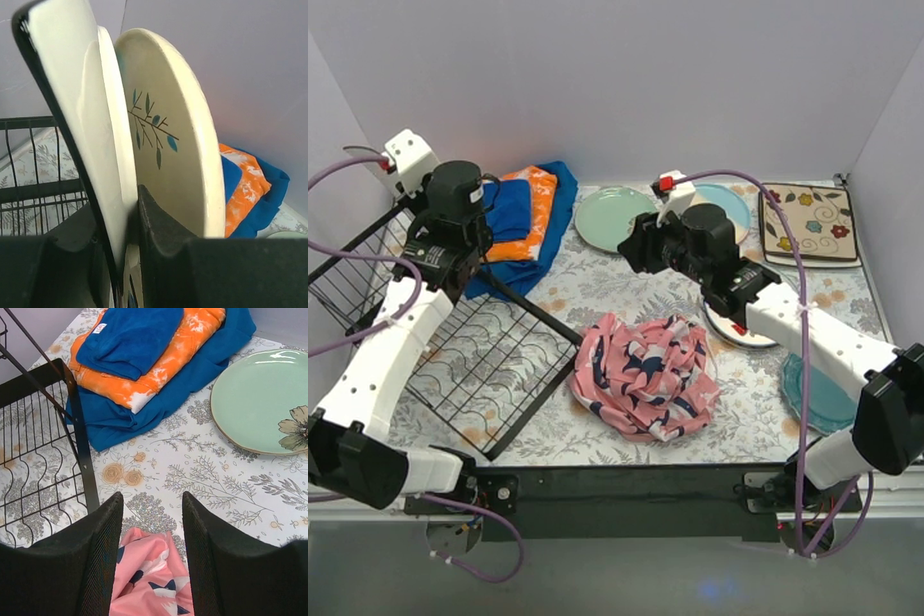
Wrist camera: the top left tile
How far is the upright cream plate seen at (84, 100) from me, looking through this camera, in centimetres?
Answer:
7.5
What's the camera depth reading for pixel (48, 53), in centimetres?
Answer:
5.5
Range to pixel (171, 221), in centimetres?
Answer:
9.2
